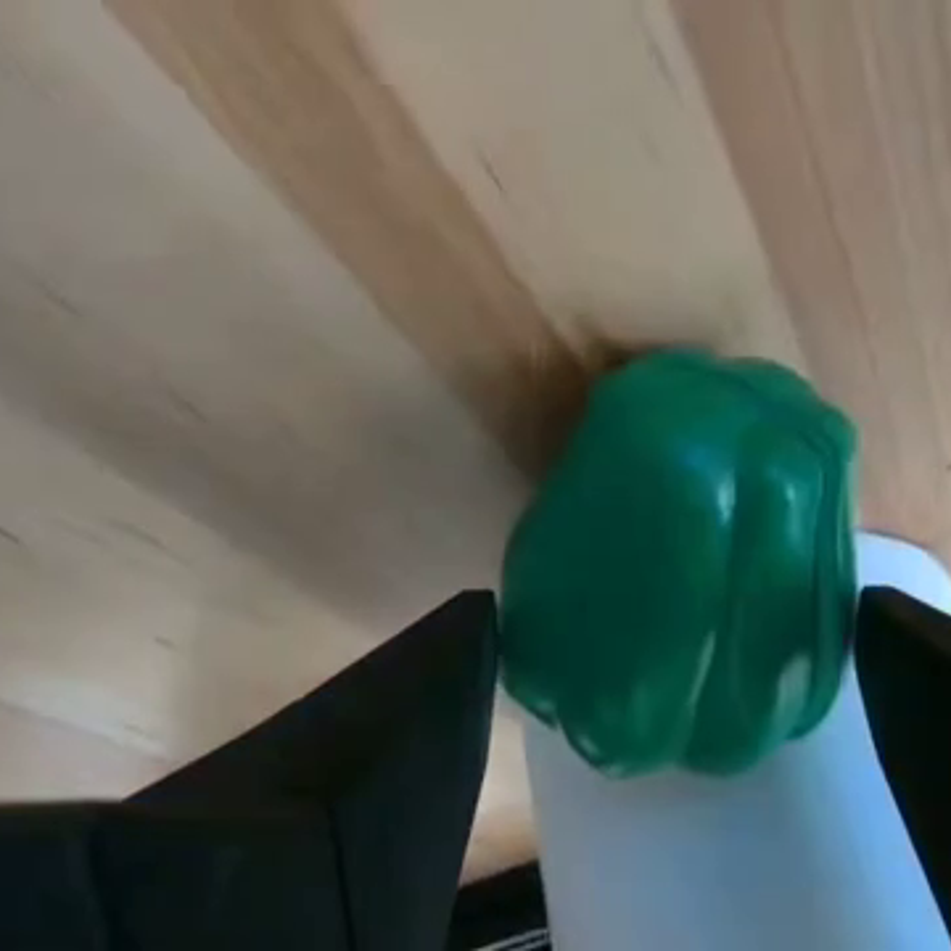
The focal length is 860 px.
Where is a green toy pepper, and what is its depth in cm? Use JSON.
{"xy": [680, 593], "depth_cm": 9.8}
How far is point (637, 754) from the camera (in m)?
0.105
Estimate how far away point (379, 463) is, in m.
0.123
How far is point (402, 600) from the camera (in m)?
0.151
